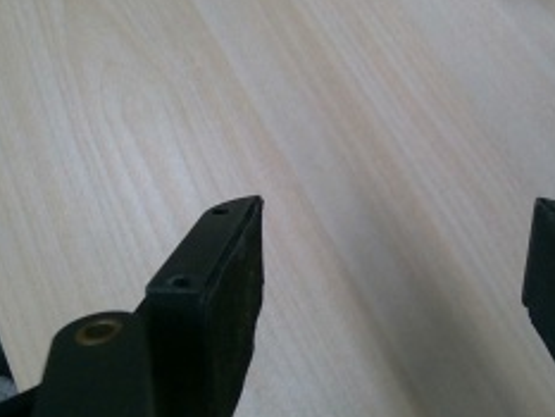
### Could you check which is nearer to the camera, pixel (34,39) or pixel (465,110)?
Pixel (465,110)

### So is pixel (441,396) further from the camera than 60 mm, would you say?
Yes

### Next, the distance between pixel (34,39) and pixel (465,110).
Roughly 153 mm

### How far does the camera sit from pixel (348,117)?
Roughly 158 mm

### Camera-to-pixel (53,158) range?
Roughly 183 mm

